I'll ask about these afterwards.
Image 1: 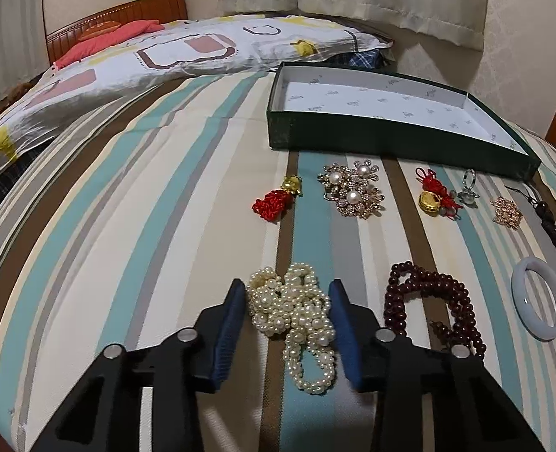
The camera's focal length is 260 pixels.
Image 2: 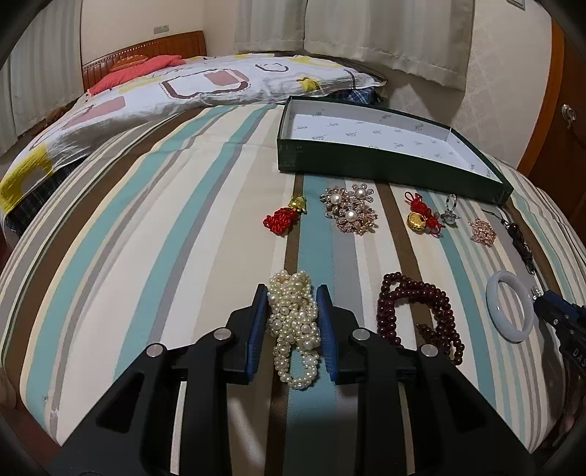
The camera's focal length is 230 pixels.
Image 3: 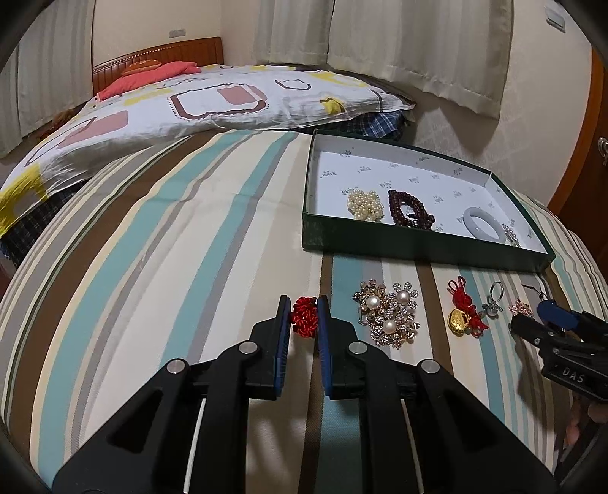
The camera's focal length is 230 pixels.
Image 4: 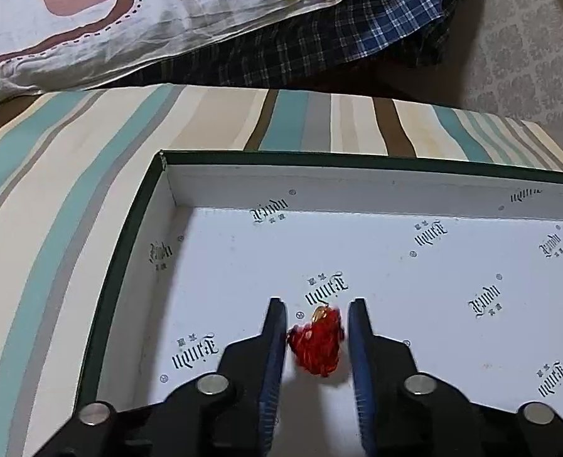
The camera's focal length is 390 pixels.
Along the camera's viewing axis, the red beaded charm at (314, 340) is 122 mm out.
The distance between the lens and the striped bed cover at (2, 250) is 172 mm.
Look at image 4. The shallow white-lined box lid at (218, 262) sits 169 mm from the camera.
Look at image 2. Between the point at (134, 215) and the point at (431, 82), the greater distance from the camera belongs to the point at (431, 82).
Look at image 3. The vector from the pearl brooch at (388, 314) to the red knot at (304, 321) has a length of 63 mm.
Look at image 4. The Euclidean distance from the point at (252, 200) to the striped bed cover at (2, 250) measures 143 mm.
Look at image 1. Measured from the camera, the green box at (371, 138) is 202 mm away.
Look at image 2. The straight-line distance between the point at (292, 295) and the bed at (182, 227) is 106 mm.
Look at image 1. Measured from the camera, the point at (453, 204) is 162 mm away.
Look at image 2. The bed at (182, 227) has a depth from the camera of 165 mm.
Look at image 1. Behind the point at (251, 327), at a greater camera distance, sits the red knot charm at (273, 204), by 46 mm.
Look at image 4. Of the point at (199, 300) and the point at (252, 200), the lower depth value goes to the point at (199, 300).
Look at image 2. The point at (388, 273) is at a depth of 146 mm.
